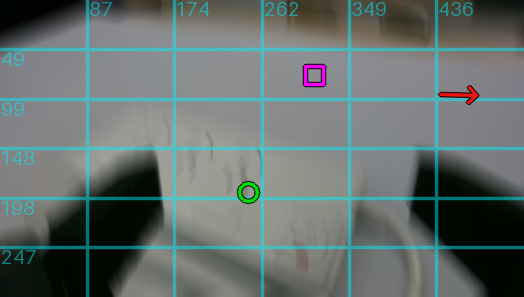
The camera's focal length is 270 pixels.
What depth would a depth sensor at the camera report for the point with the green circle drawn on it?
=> Depth: 0.174 meters.
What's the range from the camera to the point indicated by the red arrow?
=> The depth is 0.265 meters.
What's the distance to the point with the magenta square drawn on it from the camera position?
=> Around 0.315 meters.
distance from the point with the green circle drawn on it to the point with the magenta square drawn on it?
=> roughly 0.194 meters
